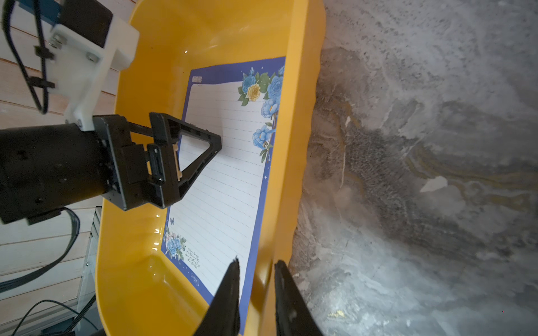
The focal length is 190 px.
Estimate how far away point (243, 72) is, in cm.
19.5
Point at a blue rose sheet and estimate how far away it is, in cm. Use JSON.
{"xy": [232, 100], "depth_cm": 20.2}
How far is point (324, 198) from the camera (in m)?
0.147
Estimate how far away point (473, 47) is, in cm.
10.4
